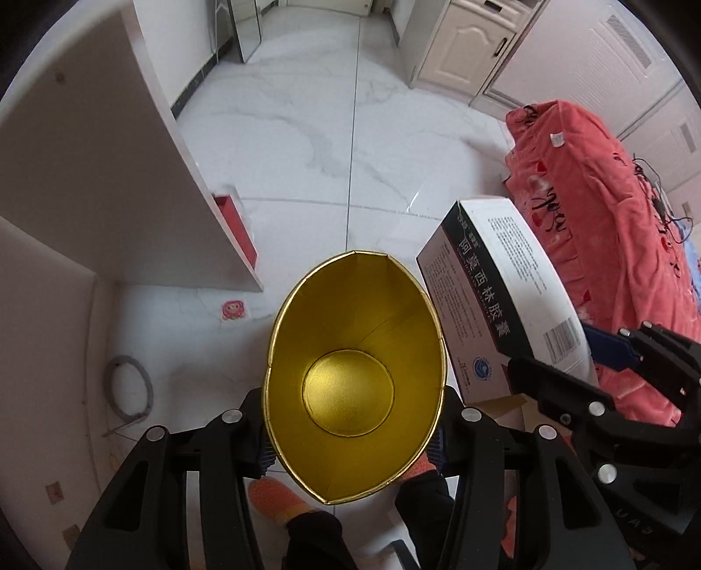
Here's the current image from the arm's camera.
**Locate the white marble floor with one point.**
[329, 132]

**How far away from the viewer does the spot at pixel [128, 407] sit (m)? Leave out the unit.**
0.563

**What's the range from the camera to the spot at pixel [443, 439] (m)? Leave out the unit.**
0.070

